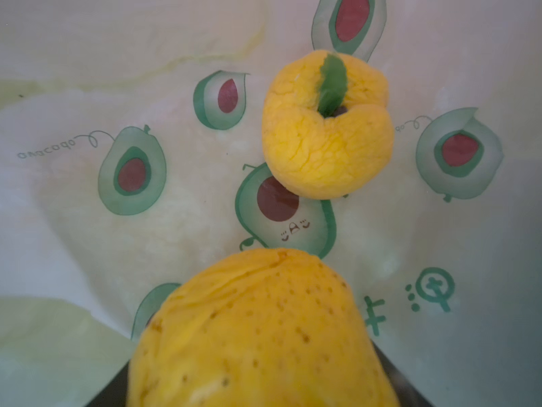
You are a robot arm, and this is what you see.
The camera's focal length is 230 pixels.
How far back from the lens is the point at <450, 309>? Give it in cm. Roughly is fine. approximately 14 cm
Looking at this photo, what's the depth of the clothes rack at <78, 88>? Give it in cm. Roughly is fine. I can't find the clothes rack in this picture.
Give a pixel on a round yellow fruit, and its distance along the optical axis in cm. <325, 134>, 10 cm
